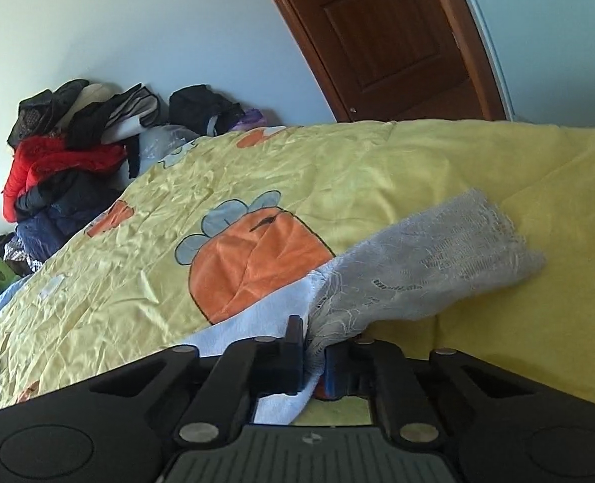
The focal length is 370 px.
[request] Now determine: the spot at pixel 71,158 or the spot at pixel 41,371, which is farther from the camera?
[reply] spot at pixel 71,158
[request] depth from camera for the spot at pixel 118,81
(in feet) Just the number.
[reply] 5.6
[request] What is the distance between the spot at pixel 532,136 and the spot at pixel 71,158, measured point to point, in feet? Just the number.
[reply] 5.2
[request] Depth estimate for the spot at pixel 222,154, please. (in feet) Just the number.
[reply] 1.4
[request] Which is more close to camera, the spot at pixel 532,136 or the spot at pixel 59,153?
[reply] spot at pixel 532,136
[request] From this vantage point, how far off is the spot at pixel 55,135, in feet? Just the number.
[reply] 4.4
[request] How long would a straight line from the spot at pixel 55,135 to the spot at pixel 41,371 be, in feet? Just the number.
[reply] 4.9
